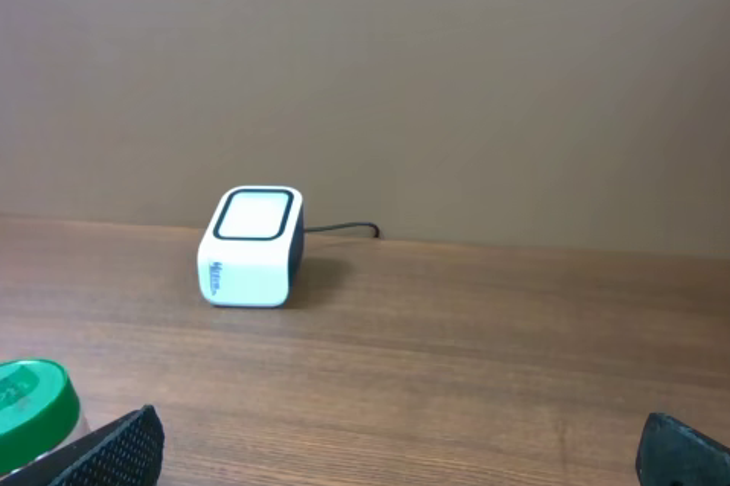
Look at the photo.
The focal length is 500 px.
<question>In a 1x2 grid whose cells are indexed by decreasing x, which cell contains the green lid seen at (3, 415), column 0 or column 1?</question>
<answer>Column 1</answer>
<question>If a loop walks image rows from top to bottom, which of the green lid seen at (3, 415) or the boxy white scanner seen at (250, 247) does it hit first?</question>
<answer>The boxy white scanner</answer>
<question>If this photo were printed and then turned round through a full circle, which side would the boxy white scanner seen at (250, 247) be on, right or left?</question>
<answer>Left</answer>
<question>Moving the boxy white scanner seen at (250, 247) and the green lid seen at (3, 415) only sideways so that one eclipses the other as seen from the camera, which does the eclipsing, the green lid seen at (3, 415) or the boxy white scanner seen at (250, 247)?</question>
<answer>The green lid</answer>
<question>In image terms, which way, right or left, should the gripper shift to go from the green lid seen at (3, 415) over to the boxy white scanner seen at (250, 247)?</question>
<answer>Right</answer>
